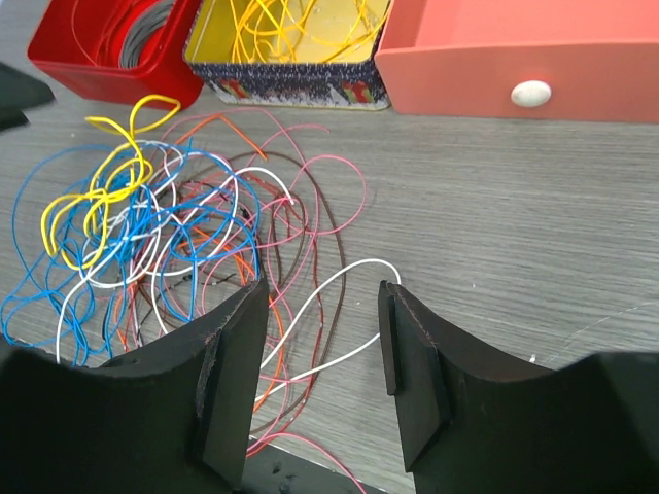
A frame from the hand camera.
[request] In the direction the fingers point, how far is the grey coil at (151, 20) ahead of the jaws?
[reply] 375 mm
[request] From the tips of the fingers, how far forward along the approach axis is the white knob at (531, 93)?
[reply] 137 mm
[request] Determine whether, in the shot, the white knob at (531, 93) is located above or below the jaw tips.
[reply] above
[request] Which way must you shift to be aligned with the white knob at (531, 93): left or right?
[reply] right
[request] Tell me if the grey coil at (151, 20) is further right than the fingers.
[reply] no
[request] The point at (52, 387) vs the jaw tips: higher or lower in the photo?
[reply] lower
